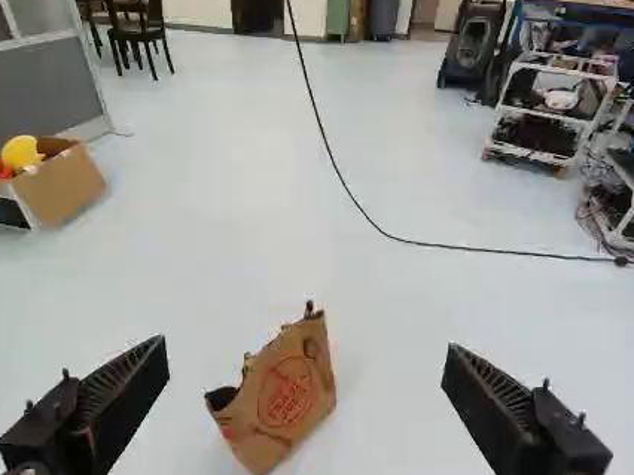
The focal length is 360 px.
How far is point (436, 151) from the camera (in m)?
2.60
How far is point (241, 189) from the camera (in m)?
2.09
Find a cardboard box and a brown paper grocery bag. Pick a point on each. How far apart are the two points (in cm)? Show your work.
Cardboard box: pixel (31, 201), depth ≈ 158.5 cm
Brown paper grocery bag: pixel (283, 399), depth ≈ 90.1 cm
Difference in the image plane ≈ 131.6 cm
Depth difference = 158.5 - 90.1 = 68.4 cm
Total distance = sqrt(difference in the image plane^2 + depth difference^2) = sqrt(131.6^2 + 68.4^2) = 148.3 cm
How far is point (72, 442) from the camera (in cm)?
11.4
